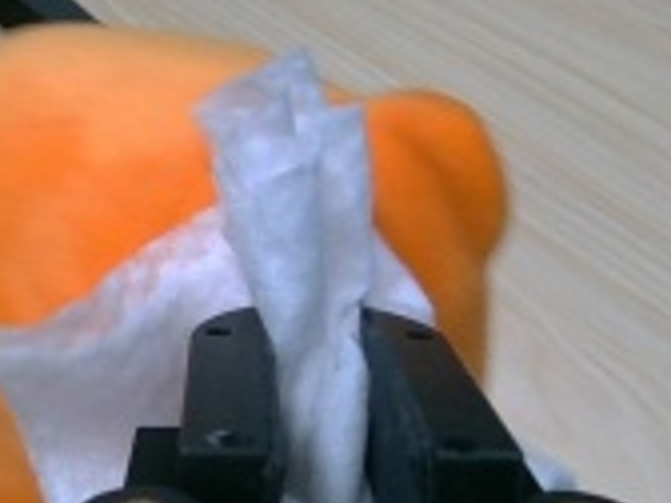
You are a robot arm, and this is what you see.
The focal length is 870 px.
[INFO] the bunched white wipe @ (x=285, y=213) distance from viewpoint: 106 mm.
[INFO] point (x=129, y=137) distance from viewpoint: 120 mm.
[INFO] point (x=649, y=421) distance from viewpoint: 234 mm.
[INFO] point (x=477, y=201) distance from viewpoint: 143 mm.
[INFO] point (x=233, y=165) distance from viewpoint: 113 mm.
